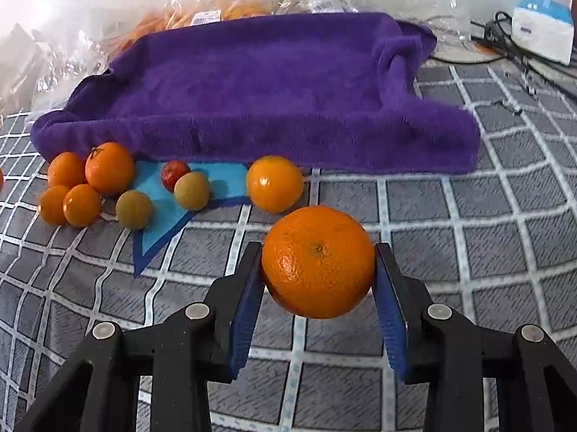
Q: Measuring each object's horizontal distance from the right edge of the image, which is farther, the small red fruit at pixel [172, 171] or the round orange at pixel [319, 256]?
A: the small red fruit
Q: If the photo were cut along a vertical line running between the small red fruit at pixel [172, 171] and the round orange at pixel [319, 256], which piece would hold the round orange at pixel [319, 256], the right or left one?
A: right
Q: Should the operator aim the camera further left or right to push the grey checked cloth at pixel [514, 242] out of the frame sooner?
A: left
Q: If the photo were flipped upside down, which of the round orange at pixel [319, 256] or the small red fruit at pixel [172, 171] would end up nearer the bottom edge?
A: the small red fruit
